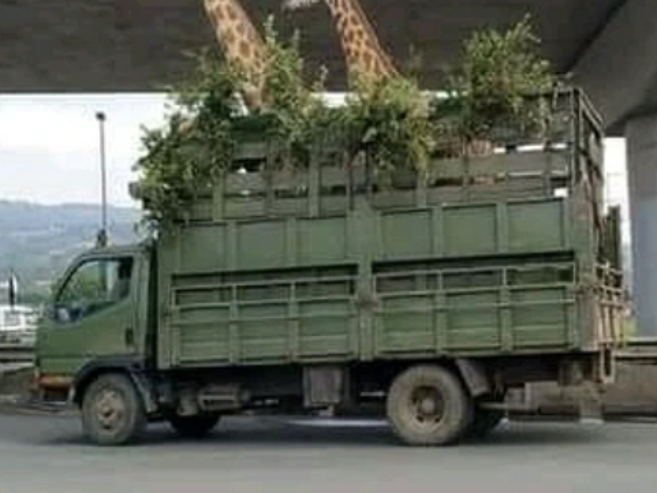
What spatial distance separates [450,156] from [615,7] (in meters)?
8.66

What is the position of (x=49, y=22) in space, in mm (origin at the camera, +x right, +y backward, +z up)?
(-4591, -25569, 3710)

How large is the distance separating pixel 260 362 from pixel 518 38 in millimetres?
4605

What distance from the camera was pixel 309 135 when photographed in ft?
56.4

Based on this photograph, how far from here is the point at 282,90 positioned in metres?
17.5

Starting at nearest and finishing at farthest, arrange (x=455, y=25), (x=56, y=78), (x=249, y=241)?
(x=249, y=241)
(x=455, y=25)
(x=56, y=78)

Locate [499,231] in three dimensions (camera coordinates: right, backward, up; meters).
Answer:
(1.82, -16.24, 0.16)

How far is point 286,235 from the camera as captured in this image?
56.2 ft

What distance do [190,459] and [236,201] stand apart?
314cm

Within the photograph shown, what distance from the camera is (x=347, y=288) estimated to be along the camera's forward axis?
55.4 feet

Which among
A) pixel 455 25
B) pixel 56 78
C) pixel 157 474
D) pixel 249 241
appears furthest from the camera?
pixel 56 78

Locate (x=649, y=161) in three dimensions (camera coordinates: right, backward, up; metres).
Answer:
(5.39, -25.29, 1.41)

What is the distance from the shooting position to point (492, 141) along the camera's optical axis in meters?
16.8

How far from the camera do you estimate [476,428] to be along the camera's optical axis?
17528 mm

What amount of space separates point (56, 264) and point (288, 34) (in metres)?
7.98

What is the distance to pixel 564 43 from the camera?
27115 millimetres

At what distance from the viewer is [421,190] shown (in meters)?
16.6

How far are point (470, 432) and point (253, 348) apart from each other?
2.60 meters

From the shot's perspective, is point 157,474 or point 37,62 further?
point 37,62

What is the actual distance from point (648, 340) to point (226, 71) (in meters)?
7.42

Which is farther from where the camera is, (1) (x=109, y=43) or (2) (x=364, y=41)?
(1) (x=109, y=43)

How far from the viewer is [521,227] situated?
1616 cm

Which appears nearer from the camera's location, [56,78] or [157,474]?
[157,474]
